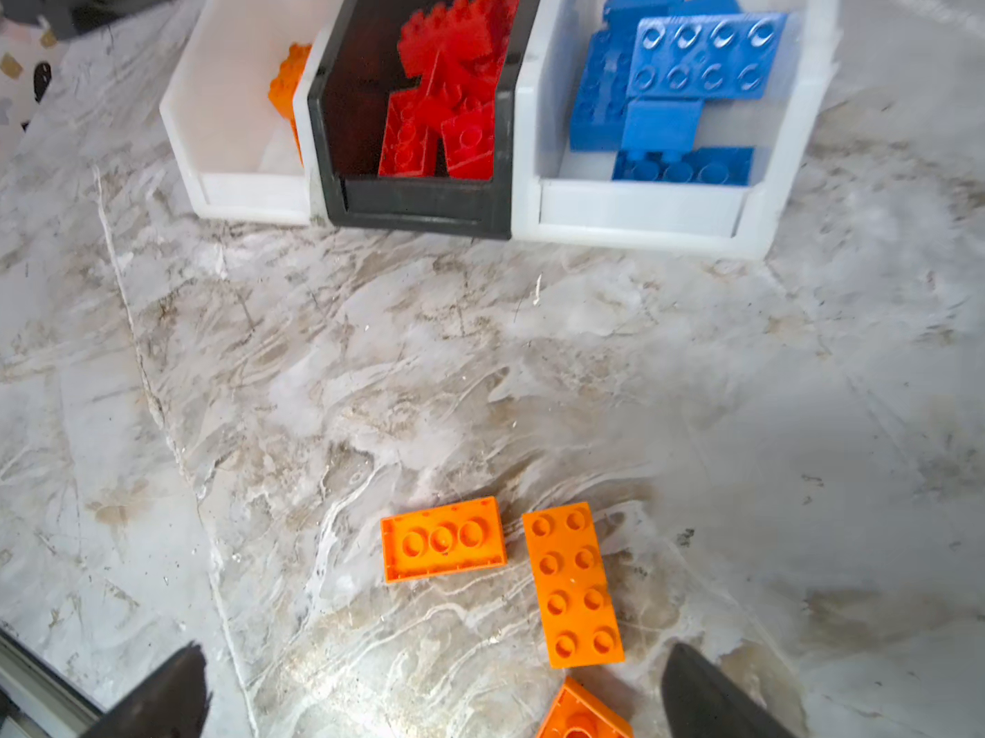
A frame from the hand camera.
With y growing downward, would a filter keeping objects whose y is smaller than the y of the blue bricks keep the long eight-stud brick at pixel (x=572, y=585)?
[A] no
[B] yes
A
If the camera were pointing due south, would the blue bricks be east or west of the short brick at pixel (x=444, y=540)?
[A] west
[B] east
A
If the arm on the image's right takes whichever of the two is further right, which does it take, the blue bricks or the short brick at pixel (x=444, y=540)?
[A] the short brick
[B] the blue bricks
B
